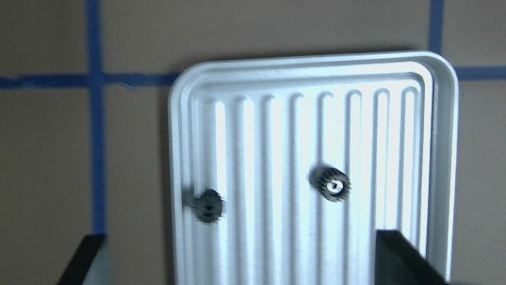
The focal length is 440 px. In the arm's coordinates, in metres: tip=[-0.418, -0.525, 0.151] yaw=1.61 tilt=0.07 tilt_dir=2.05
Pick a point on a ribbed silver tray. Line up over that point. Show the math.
Ribbed silver tray: at (257, 124)
Going straight down, the gripper lands at: (209, 148)
Gap right in the image ≈ 0.035 m
Gap up in the image ≈ 0.017 m
Image right, in the arm's axes = (cos(yaw), sin(yaw)) = (cos(1.61), sin(1.61)) = (-0.039, 0.999)
Image up, in the arm's axes = (-sin(yaw), cos(yaw)) = (-0.999, -0.039)
Move = gap right · image right + gap up · image up = 0.035 · (-0.039, 0.999) + 0.017 · (-0.999, -0.039) = (-0.018, 0.034) m
Target = tip + move = (-0.418, -0.525) + (-0.018, 0.034) = (-0.436, -0.491) m
Distance to move = √((-0.018)² + 0.034²) = 0.038 m
Lined up before the move (within 0.02 m)? 0.038 ≥ 0.02, so no
